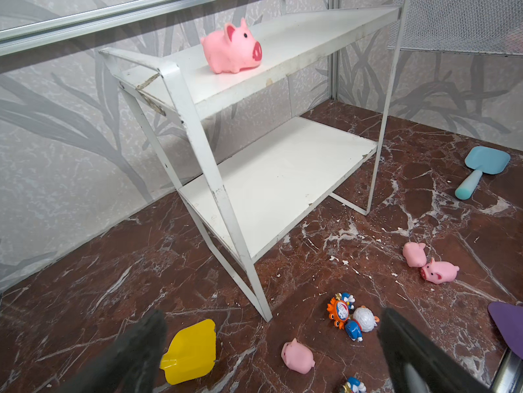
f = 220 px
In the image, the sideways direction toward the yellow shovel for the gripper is left.
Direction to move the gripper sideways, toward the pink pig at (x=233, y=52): left.
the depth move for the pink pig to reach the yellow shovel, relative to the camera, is farther
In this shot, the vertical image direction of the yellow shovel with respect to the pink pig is down.
